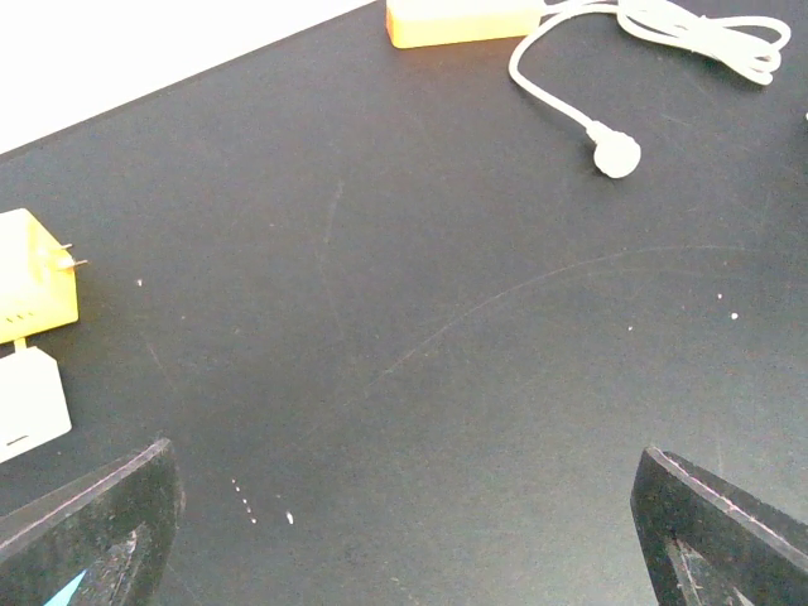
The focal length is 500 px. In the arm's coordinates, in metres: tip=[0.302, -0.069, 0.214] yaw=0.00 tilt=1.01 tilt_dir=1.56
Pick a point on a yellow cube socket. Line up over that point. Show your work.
Yellow cube socket: pixel (38, 277)
Where the gripper would land: (405, 570)
Offset right in the image ≈ -0.232 m
Offset up in the image ≈ 0.155 m
Image right, in the arm's axes = (cos(yaw), sin(yaw)) = (cos(0.00), sin(0.00)) = (1.000, 0.000)
Image up, in the arm's axes = (-sin(yaw), cos(yaw)) = (0.000, 1.000)
Move = offset right × image right + offset up × image up = -0.232 × (1.000, 0.000) + 0.155 × (0.000, 1.000) = (-0.232, 0.155) m
Target = tip + move = (0.302, -0.069) + (-0.232, 0.155) = (0.070, 0.086) m
Distance to move = √((-0.232)² + 0.155²) = 0.279 m
Lined up to begin with (within 0.02 m)? 0.279 ≥ 0.02, so no
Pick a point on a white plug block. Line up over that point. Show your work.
White plug block: pixel (34, 417)
Where the gripper would land: (405, 570)
Offset right in the image ≈ -0.214 m
Offset up in the image ≈ 0.072 m
Image right, in the arm's axes = (cos(yaw), sin(yaw)) = (cos(0.00), sin(0.00)) = (1.000, 0.000)
Image up, in the arm's axes = (-sin(yaw), cos(yaw)) = (0.000, 1.000)
Move = offset right × image right + offset up × image up = -0.214 × (1.000, 0.000) + 0.072 × (0.000, 1.000) = (-0.214, 0.072) m
Target = tip + move = (0.302, -0.069) + (-0.214, 0.072) = (0.088, 0.003) m
Distance to move = √((-0.214)² + 0.072²) = 0.226 m
Lined up to begin with (within 0.02 m)? 0.226 ≥ 0.02, so no
